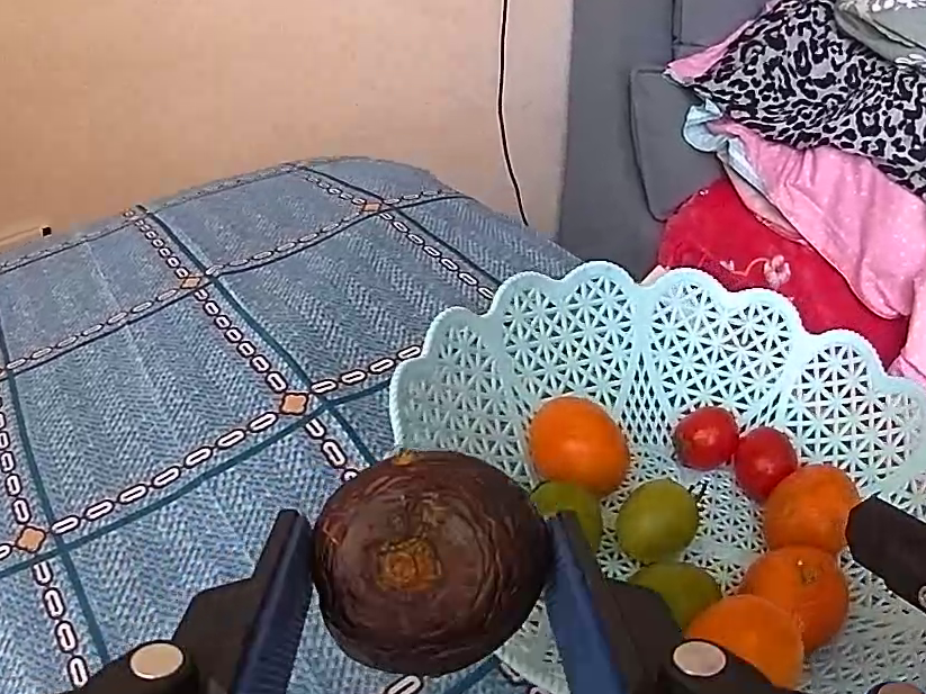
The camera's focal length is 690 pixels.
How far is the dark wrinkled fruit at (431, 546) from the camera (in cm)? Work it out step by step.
Physical size: about 3.8 cm
Opposite edges: (431, 452), (431, 674)
Size in pixels = 674 - 452 = 222 px
Distance = focal length * physical size / size in pixels = 690 * 3.8 / 222 = 11.8 cm
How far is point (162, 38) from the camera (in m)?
0.959
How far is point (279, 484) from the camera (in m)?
0.267
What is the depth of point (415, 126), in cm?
132.5
